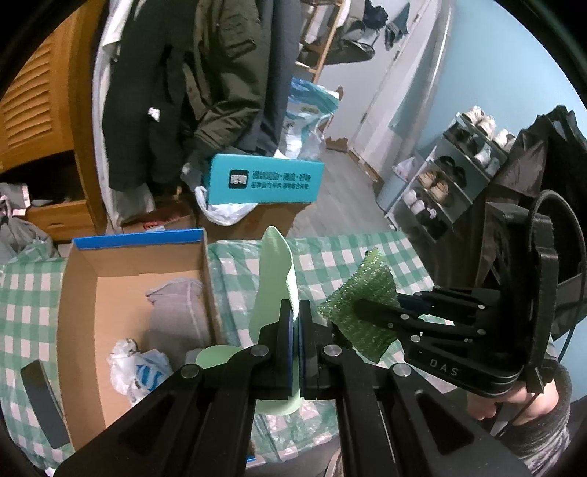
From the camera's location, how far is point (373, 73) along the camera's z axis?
1302mm

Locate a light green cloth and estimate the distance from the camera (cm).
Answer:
[273, 279], 13.3 cm

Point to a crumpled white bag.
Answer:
(135, 370)

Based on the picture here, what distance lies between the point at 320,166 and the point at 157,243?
0.524 metres

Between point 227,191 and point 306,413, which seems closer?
point 306,413

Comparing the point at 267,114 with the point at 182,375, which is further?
the point at 267,114

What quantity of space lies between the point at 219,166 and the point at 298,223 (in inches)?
25.49

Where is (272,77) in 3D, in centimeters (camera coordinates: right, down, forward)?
(-4.8, -41.1, 42.9)

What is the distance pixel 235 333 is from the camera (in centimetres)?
33.0

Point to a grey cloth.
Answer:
(180, 312)

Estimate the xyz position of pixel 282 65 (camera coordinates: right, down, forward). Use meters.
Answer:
(-0.022, -0.431, 0.402)

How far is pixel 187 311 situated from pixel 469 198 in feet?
4.327

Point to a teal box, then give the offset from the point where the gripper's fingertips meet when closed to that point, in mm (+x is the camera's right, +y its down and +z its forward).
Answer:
(264,179), offset (-75, -220, 460)

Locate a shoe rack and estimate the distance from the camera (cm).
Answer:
(451, 175), 97.7 cm

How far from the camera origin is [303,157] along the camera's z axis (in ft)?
2.154

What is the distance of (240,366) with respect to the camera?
69 mm

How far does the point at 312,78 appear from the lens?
0.642m

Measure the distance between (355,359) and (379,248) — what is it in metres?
0.566

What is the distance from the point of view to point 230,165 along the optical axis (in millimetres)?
523

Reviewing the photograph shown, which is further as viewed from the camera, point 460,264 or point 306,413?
point 460,264

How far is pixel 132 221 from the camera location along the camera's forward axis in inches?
26.32

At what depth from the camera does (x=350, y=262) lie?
0.533 meters
